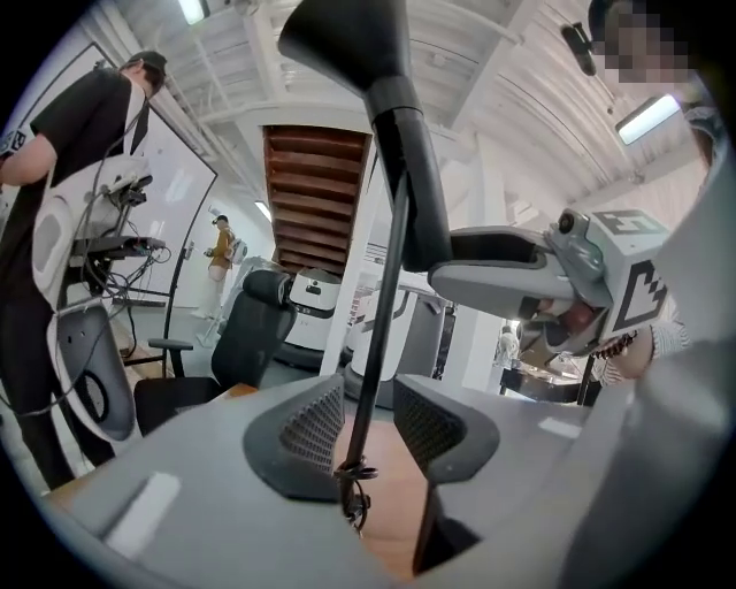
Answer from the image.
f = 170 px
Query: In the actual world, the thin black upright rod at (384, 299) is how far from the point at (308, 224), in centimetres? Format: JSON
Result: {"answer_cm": 267.6}
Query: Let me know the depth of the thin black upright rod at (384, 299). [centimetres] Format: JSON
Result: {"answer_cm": 10.8}
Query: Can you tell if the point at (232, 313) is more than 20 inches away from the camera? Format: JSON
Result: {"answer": true}
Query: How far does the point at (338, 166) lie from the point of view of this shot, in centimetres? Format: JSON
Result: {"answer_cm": 176.8}
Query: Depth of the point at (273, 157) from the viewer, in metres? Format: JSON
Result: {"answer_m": 1.723}
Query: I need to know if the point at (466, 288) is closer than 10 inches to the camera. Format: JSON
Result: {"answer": true}
